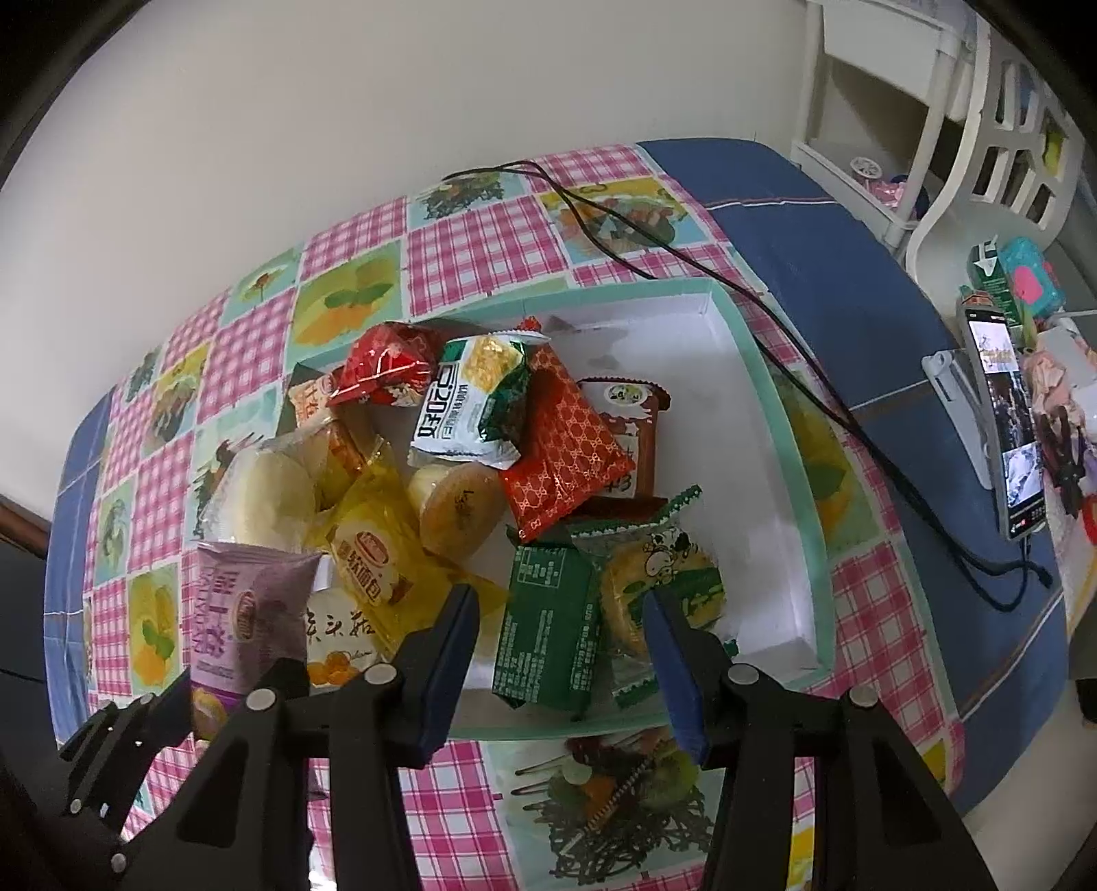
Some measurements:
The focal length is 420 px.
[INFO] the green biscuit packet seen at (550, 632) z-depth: 7 in
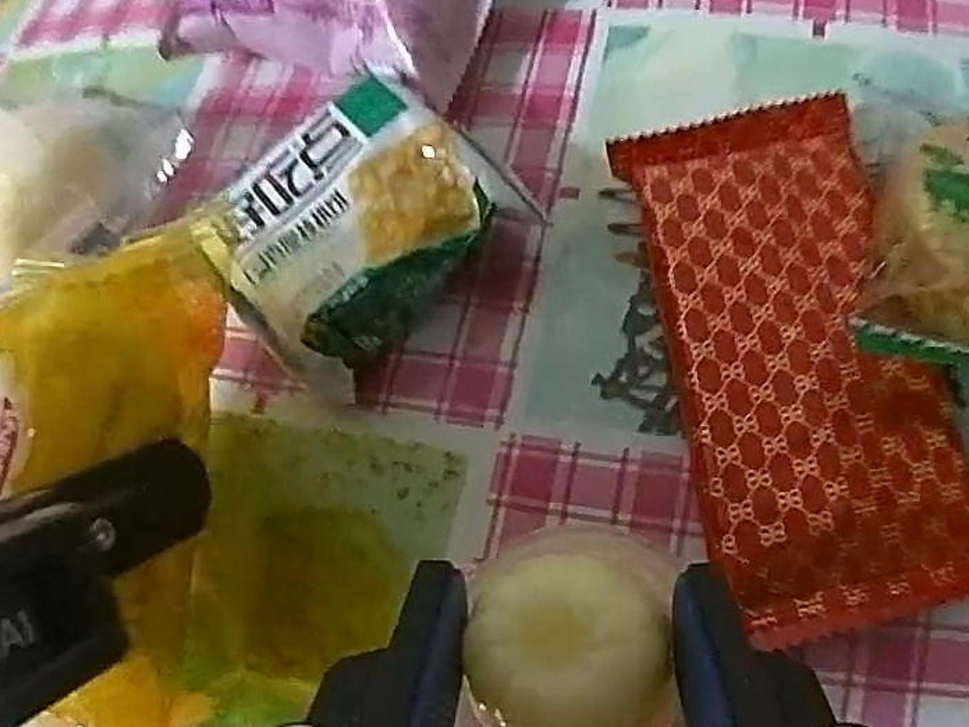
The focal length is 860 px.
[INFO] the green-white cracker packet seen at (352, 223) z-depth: 7 in
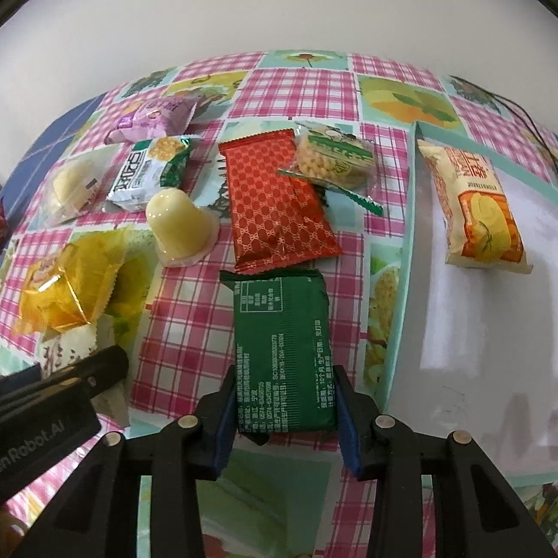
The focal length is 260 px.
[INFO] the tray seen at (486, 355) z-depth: 5 in
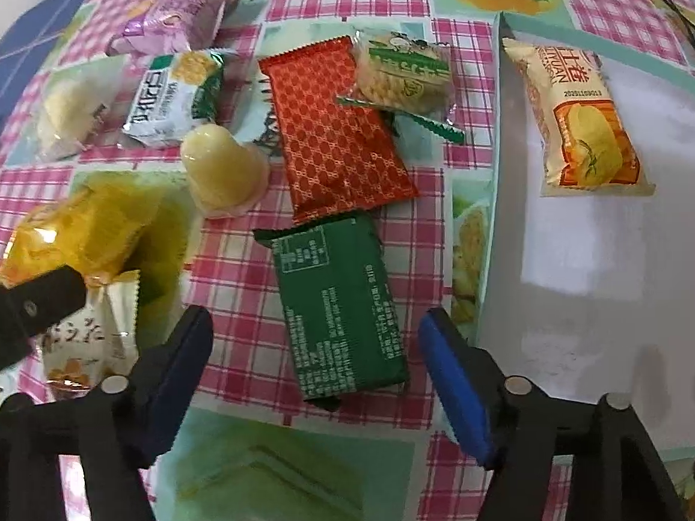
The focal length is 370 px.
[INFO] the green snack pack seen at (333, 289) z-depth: 5 in
